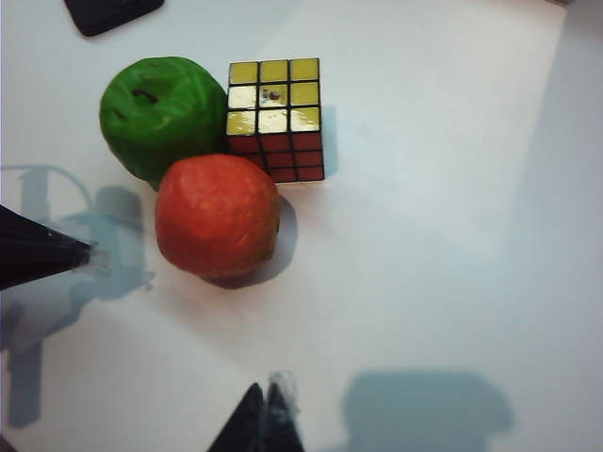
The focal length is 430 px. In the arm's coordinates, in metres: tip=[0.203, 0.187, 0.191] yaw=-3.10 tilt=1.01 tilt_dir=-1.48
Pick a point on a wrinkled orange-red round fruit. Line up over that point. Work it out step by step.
Wrinkled orange-red round fruit: pixel (217, 215)
Where the gripper would land: (312, 420)
Error right in the picture ≈ -0.045 m
Error up in the picture ≈ 0.090 m
Picture right, in the arm's axes = (cos(yaw), sin(yaw)) = (cos(-3.10), sin(-3.10)) = (-0.999, -0.042)
Picture up, in the arm's axes = (-sin(yaw), cos(yaw)) = (0.042, -0.999)
Move = error right × picture right + error up × picture up = -0.045 × (-0.999, -0.042) + 0.090 × (0.042, -0.999) = (0.049, -0.088) m
New position = tip + move = (0.203, 0.187) + (0.049, -0.088) = (0.252, 0.099) m
Distance to move = √(0.049² + (-0.088)²) = 0.101 m
Lined up to begin with (within 0.02 m)? 0.101 ≥ 0.02, so no
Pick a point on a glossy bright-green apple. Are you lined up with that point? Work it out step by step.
Glossy bright-green apple: pixel (160, 115)
Where the gripper would land: (312, 420)
Error right in the picture ≈ -0.085 m
Error up in the picture ≈ 0.154 m
Picture right, in the arm's axes = (cos(yaw), sin(yaw)) = (cos(-3.10), sin(-3.10)) = (-0.999, -0.042)
Picture up, in the arm's axes = (-sin(yaw), cos(yaw)) = (0.042, -0.999)
Move = error right × picture right + error up × picture up = -0.085 × (-0.999, -0.042) + 0.154 × (0.042, -0.999) = (0.091, -0.150) m
New position = tip + move = (0.203, 0.187) + (0.091, -0.150) = (0.294, 0.037) m
Distance to move = √(0.091² + (-0.150)²) = 0.175 m
Lined up (within 0.02 m)? 0.175 ≥ 0.02, so no
